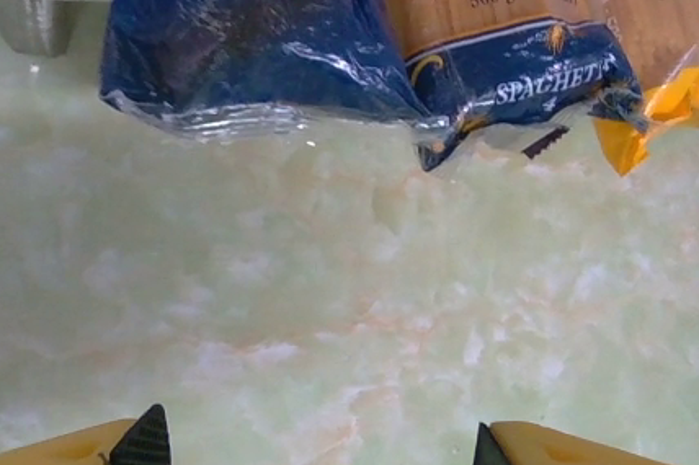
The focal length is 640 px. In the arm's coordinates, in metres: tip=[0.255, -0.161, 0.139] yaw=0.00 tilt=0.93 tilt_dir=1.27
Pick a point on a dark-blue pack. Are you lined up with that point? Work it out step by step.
Dark-blue pack: at (250, 28)
Going straight down, the gripper lands at: (174, 431)
Gap right in the image: about -0.008 m (measured in the arm's xy plane; from this camera angle, the point appears right of the landing spot)
Gap up in the image: about 0.084 m
Image right, in the arm's axes = (cos(yaw), sin(yaw)) = (cos(0.00), sin(0.00)) = (1.000, 0.000)
Image up, in the arm's axes = (-sin(yaw), cos(yaw)) = (0.000, 1.000)
Move = gap right * image right + gap up * image up = -0.008 * (1.000, 0.000) + 0.084 * (0.000, 1.000) = (-0.008, 0.084) m
Goal = tip + move = (0.255, -0.161) + (-0.008, 0.084) = (0.247, -0.077) m
Distance to move = sqrt((-0.008)^2 + 0.084^2) = 0.084 m
Lined up (within 0.02 m)? 0.084 >= 0.02, so no
